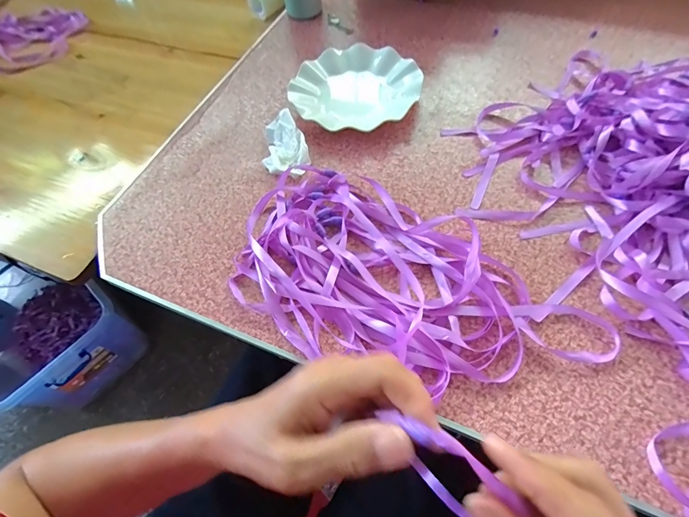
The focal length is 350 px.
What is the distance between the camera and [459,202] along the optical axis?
41.3 cm

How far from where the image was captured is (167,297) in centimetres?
38.4

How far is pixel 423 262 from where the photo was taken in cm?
37.2

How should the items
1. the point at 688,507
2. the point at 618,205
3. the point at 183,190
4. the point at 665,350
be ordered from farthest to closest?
the point at 183,190 → the point at 618,205 → the point at 665,350 → the point at 688,507

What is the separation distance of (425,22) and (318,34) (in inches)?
7.21

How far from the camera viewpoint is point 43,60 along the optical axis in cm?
67.2

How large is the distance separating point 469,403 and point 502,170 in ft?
0.92

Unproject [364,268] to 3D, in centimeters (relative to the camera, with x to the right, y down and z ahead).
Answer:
(2.2, 1.1, 37.2)

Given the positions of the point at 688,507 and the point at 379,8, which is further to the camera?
the point at 379,8

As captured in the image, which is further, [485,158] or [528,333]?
[485,158]

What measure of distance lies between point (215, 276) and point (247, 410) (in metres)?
0.20

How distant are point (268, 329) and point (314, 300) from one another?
0.06 metres

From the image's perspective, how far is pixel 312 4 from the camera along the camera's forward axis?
60.9 cm

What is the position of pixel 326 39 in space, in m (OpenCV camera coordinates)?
(-0.030, -0.371, 0.593)

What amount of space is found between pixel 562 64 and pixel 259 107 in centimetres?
45.1

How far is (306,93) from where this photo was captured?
0.49 meters

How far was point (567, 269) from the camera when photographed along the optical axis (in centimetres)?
36.1

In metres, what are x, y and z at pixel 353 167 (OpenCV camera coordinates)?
(0.012, -0.119, 0.454)

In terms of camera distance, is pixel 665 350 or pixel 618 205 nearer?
pixel 665 350

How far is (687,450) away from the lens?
27.7 centimetres

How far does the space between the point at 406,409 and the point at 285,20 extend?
693mm

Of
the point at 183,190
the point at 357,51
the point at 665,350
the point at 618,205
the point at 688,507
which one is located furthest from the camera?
the point at 357,51

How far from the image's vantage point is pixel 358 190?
0.43m
